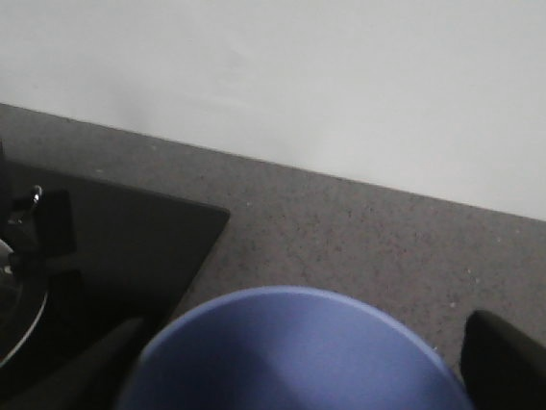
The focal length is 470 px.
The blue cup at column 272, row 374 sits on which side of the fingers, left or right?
My answer: left.
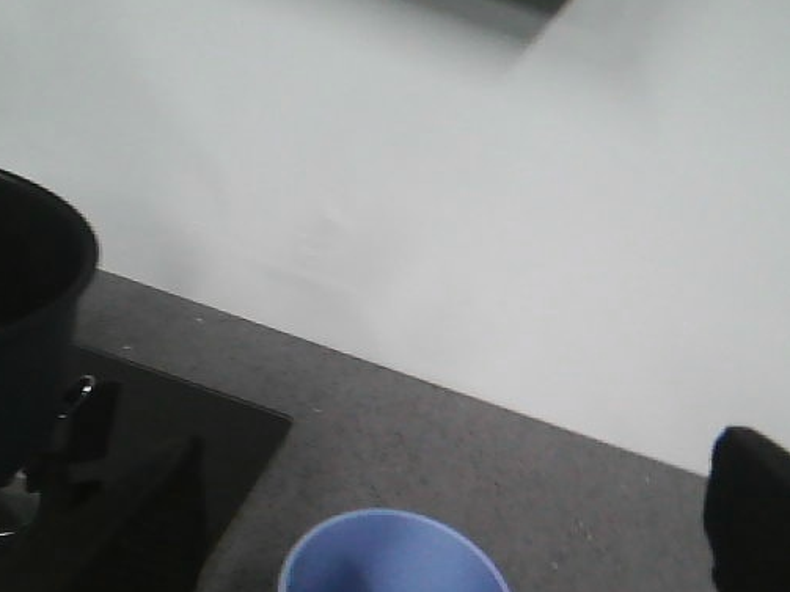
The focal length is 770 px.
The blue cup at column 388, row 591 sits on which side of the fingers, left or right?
My answer: left.
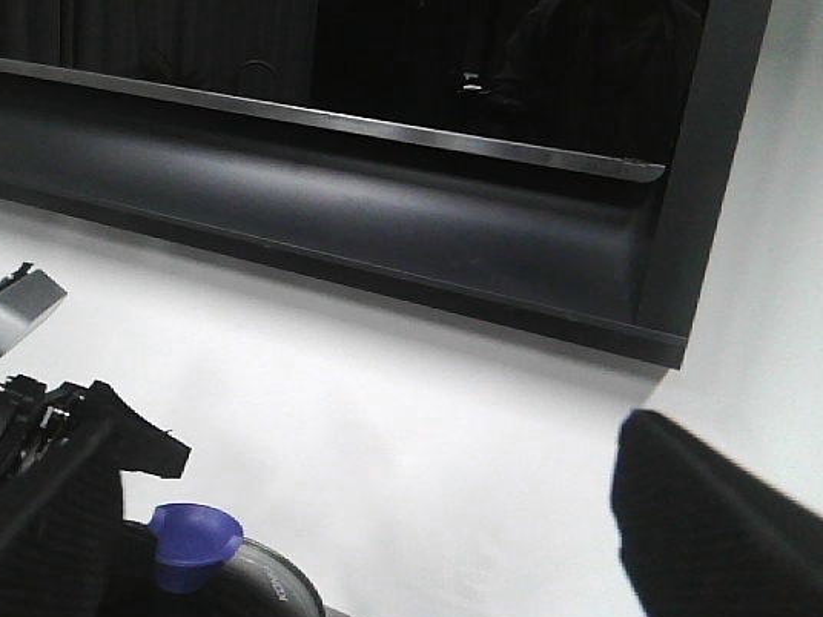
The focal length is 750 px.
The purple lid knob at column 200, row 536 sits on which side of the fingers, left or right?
My answer: left.
